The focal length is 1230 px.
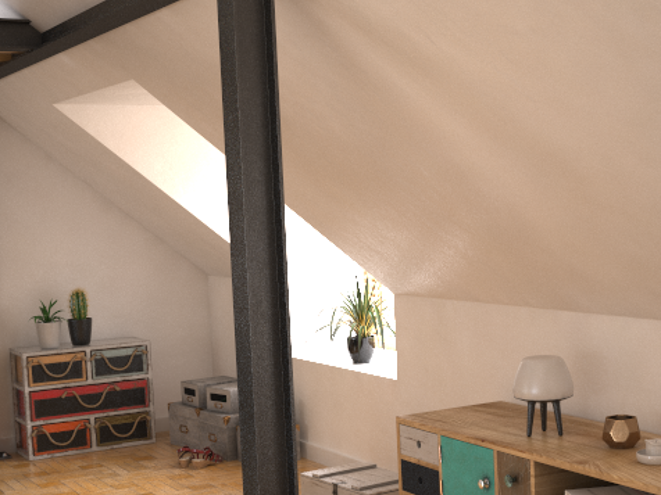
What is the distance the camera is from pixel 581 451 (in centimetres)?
445

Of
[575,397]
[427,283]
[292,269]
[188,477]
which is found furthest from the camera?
[292,269]

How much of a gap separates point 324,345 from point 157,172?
1546mm

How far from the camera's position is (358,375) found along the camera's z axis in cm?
696

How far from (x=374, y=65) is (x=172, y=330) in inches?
197

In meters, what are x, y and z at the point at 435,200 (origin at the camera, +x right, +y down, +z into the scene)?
(0.42, -0.19, 4.97)

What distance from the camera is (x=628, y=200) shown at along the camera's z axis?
3.93 metres

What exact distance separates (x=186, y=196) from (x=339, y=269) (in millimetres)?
1125

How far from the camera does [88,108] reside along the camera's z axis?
7301 millimetres

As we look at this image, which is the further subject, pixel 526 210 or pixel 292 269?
pixel 292 269

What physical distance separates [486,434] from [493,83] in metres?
1.66

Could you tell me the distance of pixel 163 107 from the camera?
750 centimetres

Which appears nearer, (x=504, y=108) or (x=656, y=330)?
(x=504, y=108)

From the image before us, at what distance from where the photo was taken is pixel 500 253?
5.06 m

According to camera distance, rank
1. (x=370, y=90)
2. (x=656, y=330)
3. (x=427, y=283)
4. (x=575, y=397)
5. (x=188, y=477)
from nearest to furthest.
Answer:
(x=370, y=90)
(x=656, y=330)
(x=575, y=397)
(x=427, y=283)
(x=188, y=477)

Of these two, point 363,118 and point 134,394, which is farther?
point 134,394

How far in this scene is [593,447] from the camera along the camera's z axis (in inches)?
178

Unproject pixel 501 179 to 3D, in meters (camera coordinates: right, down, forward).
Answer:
(0.62, -0.24, 4.39)

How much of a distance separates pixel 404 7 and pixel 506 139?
0.63m

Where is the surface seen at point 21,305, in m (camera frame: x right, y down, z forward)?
(-2.03, 0.39, 8.40)

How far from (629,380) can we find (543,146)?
1346mm

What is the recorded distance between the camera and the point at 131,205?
838 cm

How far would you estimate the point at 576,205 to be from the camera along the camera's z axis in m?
4.21
